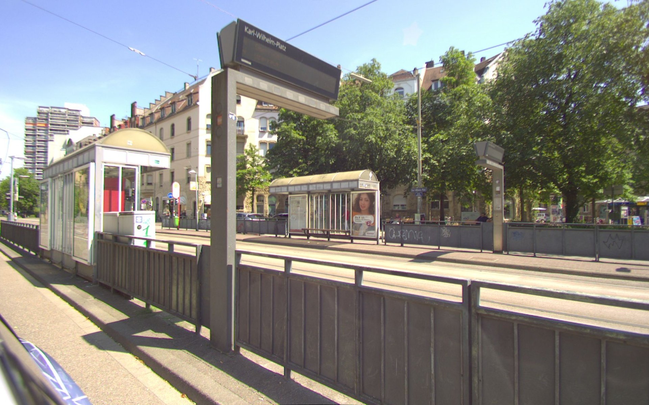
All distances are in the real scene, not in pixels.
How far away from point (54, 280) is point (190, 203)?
39.9 metres

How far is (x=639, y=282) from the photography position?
22.5 ft

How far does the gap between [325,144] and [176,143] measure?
30.8 meters

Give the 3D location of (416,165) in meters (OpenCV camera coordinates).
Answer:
(7.11, -2.60, 24.79)

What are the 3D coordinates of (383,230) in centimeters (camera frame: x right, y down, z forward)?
(250, 111, 1316)

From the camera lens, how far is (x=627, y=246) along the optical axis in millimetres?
8520

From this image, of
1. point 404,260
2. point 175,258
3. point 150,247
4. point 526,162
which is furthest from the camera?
point 526,162

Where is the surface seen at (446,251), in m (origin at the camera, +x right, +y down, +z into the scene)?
(4.21, 1.62, 11.21)

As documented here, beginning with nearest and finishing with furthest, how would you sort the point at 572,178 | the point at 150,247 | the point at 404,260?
the point at 150,247
the point at 404,260
the point at 572,178

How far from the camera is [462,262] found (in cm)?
931

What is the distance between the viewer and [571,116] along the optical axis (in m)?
16.9

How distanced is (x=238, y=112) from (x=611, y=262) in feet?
32.9

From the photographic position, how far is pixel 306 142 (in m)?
31.3

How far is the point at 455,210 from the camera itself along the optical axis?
131 feet

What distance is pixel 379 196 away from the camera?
13405 millimetres

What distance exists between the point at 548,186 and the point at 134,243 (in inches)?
814

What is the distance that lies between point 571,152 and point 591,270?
10.9 m

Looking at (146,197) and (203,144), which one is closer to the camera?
(203,144)

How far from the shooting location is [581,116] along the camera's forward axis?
17.5 metres

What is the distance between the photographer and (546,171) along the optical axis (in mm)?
17595

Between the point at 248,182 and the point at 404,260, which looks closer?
the point at 404,260

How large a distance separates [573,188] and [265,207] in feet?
113

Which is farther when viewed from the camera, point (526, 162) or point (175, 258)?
point (526, 162)
